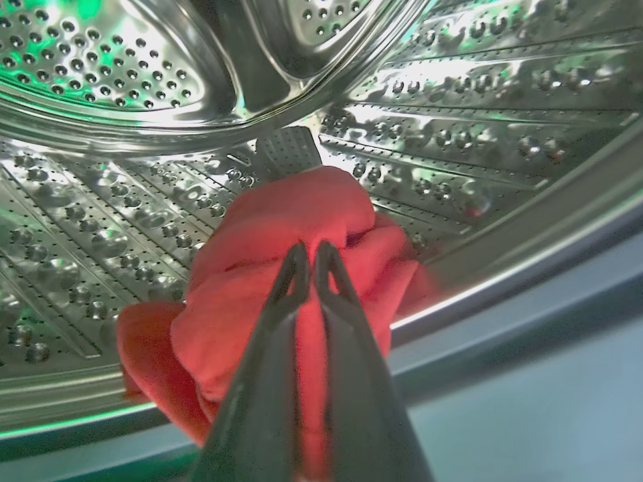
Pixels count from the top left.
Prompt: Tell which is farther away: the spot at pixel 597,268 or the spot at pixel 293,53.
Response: The spot at pixel 293,53 lies farther out.

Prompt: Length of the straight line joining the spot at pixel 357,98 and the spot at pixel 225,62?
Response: 5.8 in or so.

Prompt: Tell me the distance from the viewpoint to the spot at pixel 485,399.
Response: Approximately 5.4 in.

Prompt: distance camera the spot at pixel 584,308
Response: It's 4.9 in away.

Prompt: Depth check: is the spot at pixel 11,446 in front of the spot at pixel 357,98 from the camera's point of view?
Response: yes

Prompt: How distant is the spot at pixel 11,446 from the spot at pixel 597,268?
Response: 9.0 in

